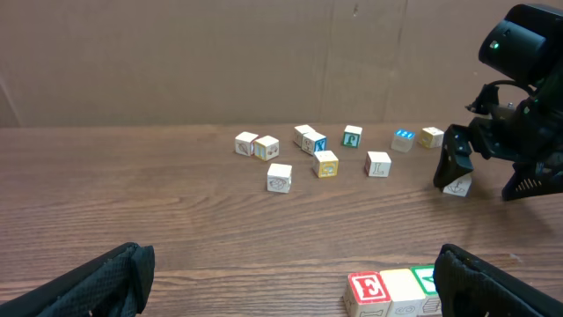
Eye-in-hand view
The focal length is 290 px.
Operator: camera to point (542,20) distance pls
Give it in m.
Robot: about 0.285 m
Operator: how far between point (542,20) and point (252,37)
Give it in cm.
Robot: about 42.0 cm
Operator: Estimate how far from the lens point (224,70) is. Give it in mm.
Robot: about 568 mm
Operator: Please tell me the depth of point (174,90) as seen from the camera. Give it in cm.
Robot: about 58.0 cm
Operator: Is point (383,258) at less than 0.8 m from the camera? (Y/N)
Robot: Y
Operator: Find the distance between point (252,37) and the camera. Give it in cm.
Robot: about 54.2 cm
